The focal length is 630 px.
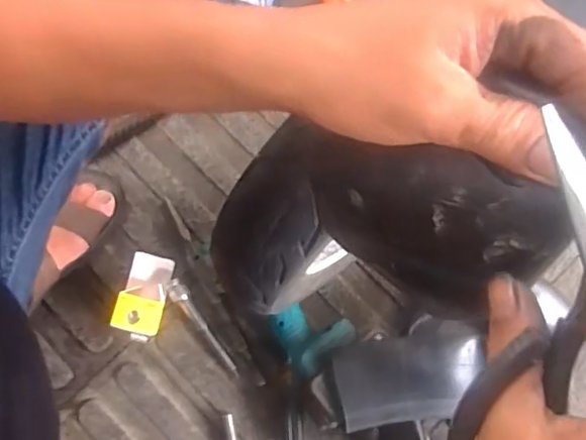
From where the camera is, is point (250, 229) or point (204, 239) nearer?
point (250, 229)

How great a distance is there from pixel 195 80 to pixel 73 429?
574 mm

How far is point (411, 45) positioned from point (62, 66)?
7.13 inches

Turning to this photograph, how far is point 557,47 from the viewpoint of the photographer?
0.215 metres

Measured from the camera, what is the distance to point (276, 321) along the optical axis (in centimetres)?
68.3

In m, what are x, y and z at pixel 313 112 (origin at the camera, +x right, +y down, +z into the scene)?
(0.008, -0.042, 0.246)

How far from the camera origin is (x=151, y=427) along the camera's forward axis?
0.713 m

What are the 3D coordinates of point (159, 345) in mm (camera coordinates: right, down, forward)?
(-157, 147, 731)

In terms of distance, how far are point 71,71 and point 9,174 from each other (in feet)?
0.549

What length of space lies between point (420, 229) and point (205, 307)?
19.54 inches

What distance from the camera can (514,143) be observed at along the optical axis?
0.222m

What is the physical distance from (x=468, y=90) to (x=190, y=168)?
0.584m

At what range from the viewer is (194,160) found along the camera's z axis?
77.5 cm

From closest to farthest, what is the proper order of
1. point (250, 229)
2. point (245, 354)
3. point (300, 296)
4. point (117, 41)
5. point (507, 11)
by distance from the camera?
point (507, 11) → point (117, 41) → point (250, 229) → point (300, 296) → point (245, 354)

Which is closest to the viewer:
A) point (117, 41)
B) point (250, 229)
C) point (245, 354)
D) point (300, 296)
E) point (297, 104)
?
point (297, 104)

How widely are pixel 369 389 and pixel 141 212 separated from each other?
1.143 feet

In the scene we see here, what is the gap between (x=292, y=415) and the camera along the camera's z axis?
694 millimetres

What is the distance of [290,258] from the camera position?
0.444m

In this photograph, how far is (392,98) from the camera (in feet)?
0.734

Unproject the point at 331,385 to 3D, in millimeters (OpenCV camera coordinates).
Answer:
(39, 167, 631)

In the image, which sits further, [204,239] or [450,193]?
[204,239]

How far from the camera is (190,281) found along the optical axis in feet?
2.433

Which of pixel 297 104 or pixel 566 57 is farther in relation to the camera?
pixel 297 104
